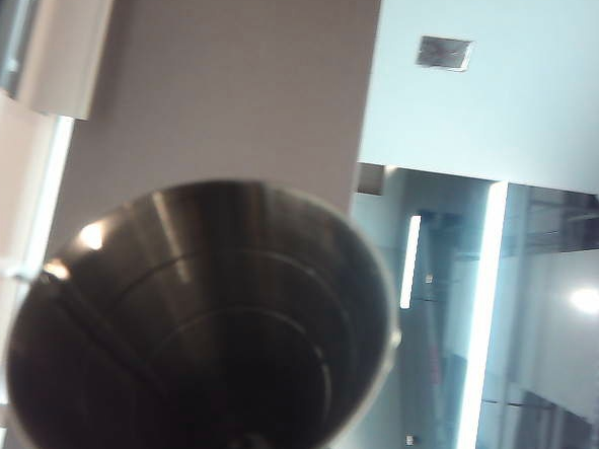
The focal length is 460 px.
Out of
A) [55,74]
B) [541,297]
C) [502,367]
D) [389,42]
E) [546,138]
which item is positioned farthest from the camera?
[502,367]

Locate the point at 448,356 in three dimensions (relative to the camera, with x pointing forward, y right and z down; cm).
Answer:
(452.7, 145.0, 128.2)

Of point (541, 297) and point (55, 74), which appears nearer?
point (55, 74)

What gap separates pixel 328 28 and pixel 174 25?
0.172m

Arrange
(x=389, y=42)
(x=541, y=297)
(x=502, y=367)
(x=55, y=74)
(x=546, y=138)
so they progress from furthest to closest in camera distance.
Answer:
(x=502, y=367)
(x=541, y=297)
(x=546, y=138)
(x=389, y=42)
(x=55, y=74)

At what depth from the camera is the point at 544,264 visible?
327.5 centimetres

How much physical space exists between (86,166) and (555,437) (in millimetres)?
3508

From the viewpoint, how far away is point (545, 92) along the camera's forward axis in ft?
7.160

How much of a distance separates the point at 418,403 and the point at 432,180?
2349mm

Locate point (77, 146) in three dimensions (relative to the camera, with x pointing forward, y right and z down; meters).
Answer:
(0.503, -0.242, -0.085)

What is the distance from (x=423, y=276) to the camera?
4602 millimetres

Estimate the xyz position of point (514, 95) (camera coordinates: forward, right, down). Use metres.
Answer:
(2.208, 1.025, -0.615)

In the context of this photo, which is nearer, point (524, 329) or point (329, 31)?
point (329, 31)

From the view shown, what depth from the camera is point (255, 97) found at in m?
0.503

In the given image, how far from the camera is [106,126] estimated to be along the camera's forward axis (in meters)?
0.504

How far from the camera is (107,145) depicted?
502 mm

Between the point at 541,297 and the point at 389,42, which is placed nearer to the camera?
the point at 389,42

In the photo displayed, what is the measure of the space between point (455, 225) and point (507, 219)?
0.895 meters

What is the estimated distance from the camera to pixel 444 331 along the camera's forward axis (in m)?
4.638

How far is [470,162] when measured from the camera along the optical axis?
243.7 cm

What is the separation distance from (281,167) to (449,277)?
4.394m

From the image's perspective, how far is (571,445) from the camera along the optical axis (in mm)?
2932

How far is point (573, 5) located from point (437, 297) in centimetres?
319.1
